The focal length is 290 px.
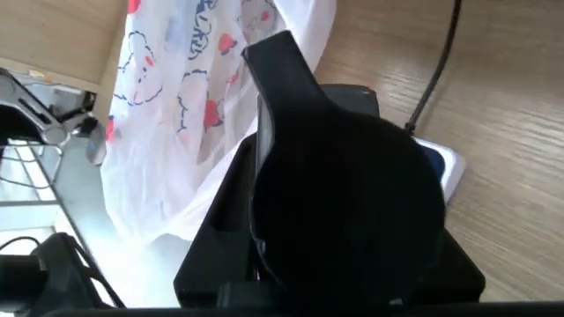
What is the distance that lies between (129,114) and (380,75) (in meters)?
0.256

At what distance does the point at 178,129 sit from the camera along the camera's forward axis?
352mm

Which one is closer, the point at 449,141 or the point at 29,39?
the point at 449,141

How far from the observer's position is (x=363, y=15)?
0.269 meters

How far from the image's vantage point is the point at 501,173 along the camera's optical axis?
194mm

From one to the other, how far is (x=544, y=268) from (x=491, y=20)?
0.172 meters

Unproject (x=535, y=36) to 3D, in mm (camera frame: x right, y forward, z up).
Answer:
(172, 195, 83)

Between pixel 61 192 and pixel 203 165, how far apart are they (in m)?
2.583

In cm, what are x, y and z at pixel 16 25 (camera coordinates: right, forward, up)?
(-45.5, 49.4, 22.9)

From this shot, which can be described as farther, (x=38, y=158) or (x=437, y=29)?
(x=38, y=158)

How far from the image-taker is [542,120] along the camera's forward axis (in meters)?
0.187

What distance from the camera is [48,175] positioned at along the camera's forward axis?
2472mm

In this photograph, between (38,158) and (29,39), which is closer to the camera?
(29,39)

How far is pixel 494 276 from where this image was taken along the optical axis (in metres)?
0.189

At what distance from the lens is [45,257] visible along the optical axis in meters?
0.485

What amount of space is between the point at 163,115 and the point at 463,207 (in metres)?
0.308

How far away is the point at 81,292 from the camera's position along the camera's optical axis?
44.4cm
